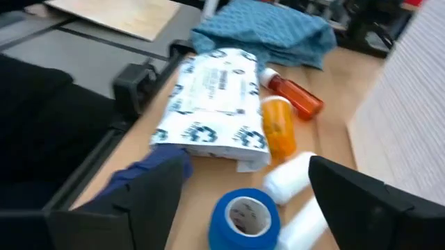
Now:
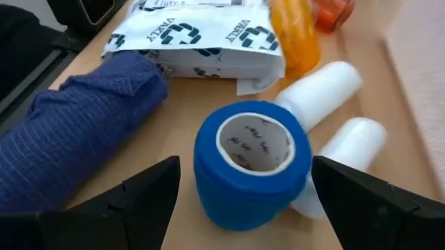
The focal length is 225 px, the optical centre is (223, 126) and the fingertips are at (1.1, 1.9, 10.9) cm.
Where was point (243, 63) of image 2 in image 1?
[243, 153]
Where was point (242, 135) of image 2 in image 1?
[240, 208]
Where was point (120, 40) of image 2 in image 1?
[164, 135]
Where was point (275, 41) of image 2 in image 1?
[264, 141]
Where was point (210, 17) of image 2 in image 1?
[222, 123]
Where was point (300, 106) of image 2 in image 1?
[280, 186]
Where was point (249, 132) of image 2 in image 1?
[245, 206]
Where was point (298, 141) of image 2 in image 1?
[273, 217]
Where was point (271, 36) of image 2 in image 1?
[261, 138]
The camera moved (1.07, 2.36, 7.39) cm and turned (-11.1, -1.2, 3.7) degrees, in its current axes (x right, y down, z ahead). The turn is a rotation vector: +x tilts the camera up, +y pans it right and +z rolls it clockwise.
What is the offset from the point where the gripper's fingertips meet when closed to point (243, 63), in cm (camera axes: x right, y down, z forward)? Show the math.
Same point in image 1: (243, 153)
Lens distortion: small
Corrected for the turn = (243, 153) rotated by (11.1, 1.2, -3.7) degrees = (248, 108)
Parallax in y = 108 - 63 = 45 px
Pixels from centre = 108 - 126 = -18 px
Depth = (focal length · move down - pixels from centre · move ahead) / parallax = (225 · 2.36 - (-18) · 7.39) / 45 = (531 - (-133.02)) / 45 = 664.02 / 45 = 14.8 cm
Right of the camera = (x - centre x) · depth / focal length = (243 - 223) · 14.8 / 225 = 1.3 cm
Down from the camera = (y - centre y) · depth / focal length = (63 - 126) · 14.8 / 225 = -4.1 cm
From the fingertips = (right, down, depth) - fingertips = (1.3, -4.1, 14.8) - (1.1, 1.9, 10.9) = (0.2, -6.0, 3.9) cm
Between the fingers? no
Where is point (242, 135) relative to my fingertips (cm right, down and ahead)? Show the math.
Same point in image 1: (240, 208)
Lens distortion: small
Corrected for the turn = (240, 208) rotated by (11.1, 1.2, -3.7) degrees = (247, 160)
Parallax in y = 160 - 135 = 25 px
Pixels from centre = 160 - 126 = 34 px
Depth = (focal length · move down - pixels from centre · move ahead) / parallax = (225 · 2.36 - 34 · 7.39) / 25 = (531 - 251.26) / 25 = 279.74 / 25 = 11.2 cm
Right of the camera = (x - centre x) · depth / focal length = (242 - 223) · 11.2 / 225 = 0.9 cm
Down from the camera = (y - centre y) · depth / focal length = (135 - 126) · 11.2 / 225 = 0.4 cm
From the fingertips = (right, down, depth) - fingertips = (0.9, 0.4, 11.2) - (1.1, 1.9, 10.9) = (-0.2, -1.5, 0.3) cm
Between the fingers? maybe
